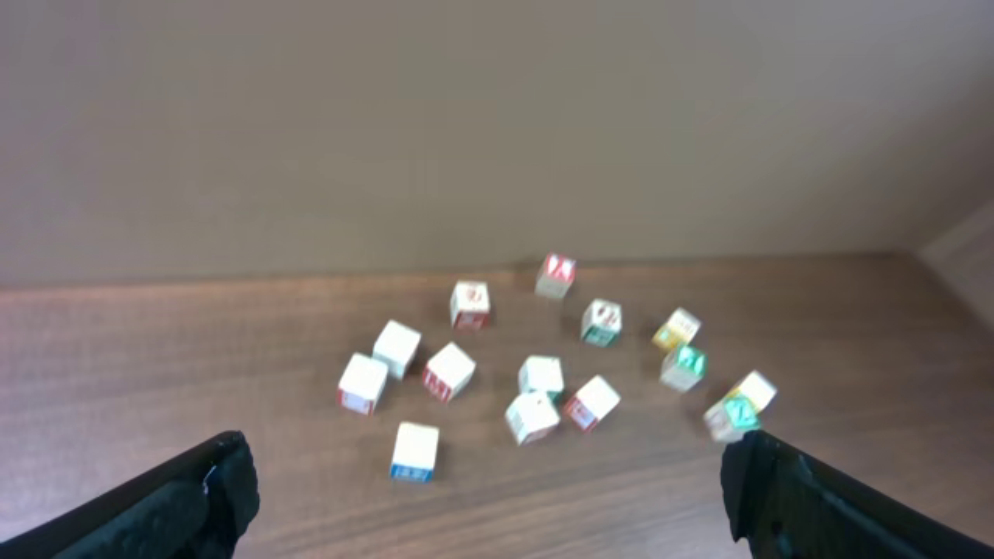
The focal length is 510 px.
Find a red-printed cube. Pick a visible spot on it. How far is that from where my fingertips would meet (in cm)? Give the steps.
Where the fingertips would meet: pixel (493, 459), depth: about 9.5 cm
Red-printed cube: pixel (590, 404), depth: about 43.0 cm
Ahead = object depth - fingertip depth = 43.0 - 9.5 = 33.5 cm
Right of the fingertips: about 8.0 cm
Down from the fingertips: about 7.2 cm
Straight-line distance = sqrt(ahead^2 + right^2 + down^2) = sqrt(33.5^2 + 8.0^2 + 7.2^2) = 35.2 cm
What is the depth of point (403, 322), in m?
0.468
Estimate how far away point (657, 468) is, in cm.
44.2
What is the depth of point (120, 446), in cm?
34.2
